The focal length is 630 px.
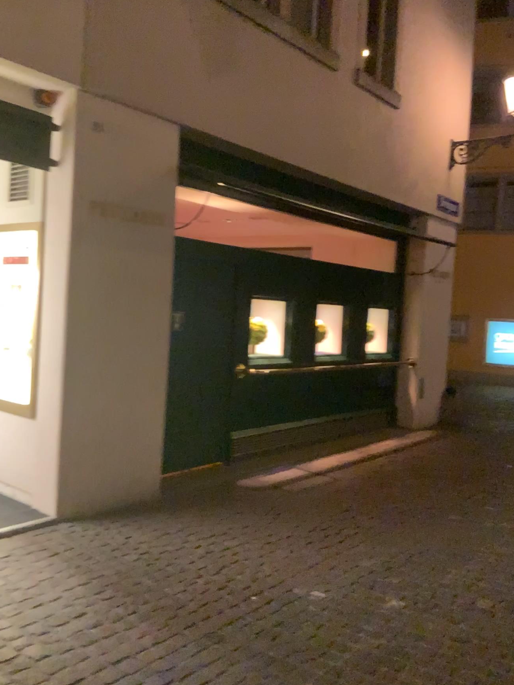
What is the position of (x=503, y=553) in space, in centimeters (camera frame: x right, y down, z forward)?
(167, 143, 432)

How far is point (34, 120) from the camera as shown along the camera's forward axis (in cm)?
438

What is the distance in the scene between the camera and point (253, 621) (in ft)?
11.0

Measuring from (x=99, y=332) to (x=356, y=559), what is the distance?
7.97 feet

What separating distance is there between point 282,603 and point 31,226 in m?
3.12

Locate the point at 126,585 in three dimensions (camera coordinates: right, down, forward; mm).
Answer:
(-745, 1385, 3650)

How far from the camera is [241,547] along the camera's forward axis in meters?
4.30

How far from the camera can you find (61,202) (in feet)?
15.0

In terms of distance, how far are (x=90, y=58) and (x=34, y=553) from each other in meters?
3.39

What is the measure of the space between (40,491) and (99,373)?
94 centimetres

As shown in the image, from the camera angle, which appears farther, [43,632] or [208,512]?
[208,512]

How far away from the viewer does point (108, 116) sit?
4.63 m

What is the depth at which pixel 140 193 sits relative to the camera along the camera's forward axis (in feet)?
16.2

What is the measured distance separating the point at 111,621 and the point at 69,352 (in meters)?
1.98

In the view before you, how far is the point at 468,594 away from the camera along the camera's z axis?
146 inches

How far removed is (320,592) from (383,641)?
0.60m

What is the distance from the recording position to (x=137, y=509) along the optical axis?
4907 mm

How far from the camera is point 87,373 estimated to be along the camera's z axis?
4702 mm

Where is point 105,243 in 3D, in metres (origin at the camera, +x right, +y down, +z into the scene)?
(-1.14, -0.74, 4.73)
